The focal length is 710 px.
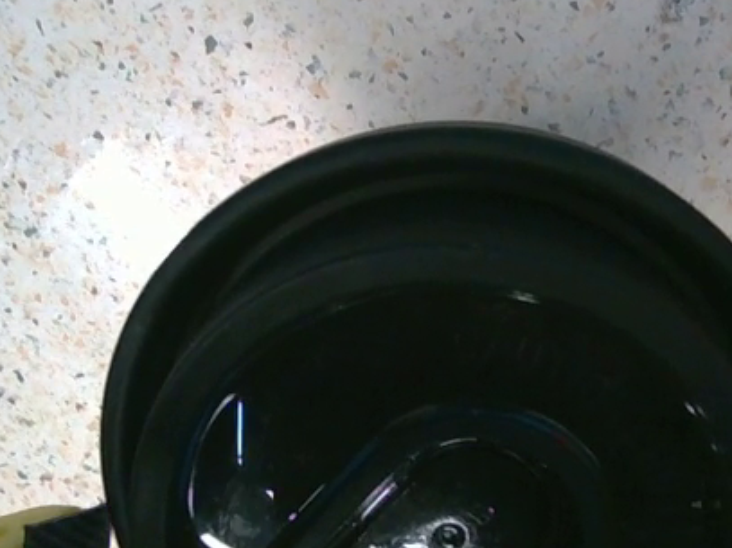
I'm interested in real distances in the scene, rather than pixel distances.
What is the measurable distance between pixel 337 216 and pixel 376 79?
0.362 feet

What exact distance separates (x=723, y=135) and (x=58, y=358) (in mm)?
196

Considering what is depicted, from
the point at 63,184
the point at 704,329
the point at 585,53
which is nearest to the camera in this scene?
the point at 704,329

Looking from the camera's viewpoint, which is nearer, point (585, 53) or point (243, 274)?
point (243, 274)

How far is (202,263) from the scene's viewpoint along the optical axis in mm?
86

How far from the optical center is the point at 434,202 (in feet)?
0.25

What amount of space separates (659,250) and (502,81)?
107mm

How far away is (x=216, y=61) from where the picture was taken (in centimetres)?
18.6

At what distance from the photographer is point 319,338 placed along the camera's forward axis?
0.252 ft

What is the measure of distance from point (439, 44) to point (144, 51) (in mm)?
76

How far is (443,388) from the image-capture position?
0.08m

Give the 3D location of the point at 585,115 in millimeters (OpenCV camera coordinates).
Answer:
(56, -40, 175)

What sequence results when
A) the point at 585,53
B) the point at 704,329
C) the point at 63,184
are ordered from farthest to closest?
the point at 63,184
the point at 585,53
the point at 704,329

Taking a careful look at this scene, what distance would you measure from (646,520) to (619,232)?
3.4 centimetres

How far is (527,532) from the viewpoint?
0.08 metres

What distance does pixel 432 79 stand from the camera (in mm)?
179

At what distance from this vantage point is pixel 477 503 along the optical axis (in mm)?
83

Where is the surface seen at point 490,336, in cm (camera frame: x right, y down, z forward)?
(1.3, 0.7, 7.4)

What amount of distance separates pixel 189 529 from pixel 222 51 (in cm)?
13.2

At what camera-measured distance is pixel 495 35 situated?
0.570 ft

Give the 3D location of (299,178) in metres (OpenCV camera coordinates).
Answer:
(-0.007, -0.011, 0.081)

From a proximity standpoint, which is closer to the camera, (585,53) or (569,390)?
(569,390)
